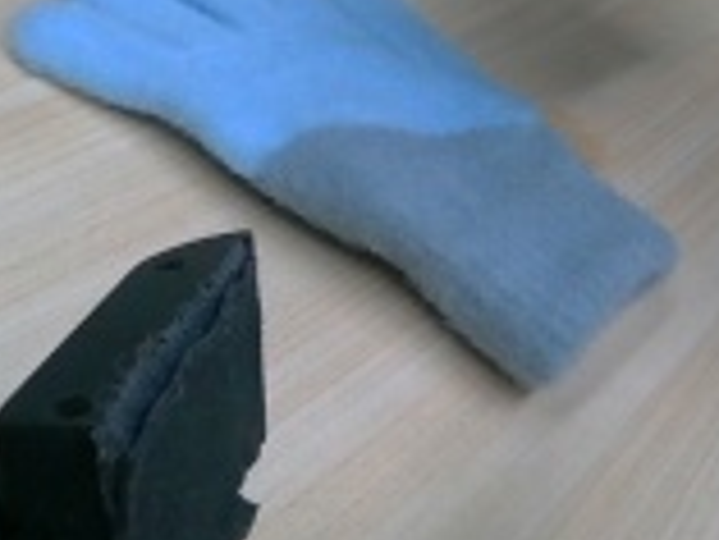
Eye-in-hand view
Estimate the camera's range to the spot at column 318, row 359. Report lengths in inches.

6.8 in

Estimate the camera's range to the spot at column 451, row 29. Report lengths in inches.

9.9 in

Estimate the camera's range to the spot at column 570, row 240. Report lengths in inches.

7.3 in

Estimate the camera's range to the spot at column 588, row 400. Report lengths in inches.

7.3 in

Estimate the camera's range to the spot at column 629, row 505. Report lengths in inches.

6.8 in

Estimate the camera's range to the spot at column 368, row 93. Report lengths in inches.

8.0 in

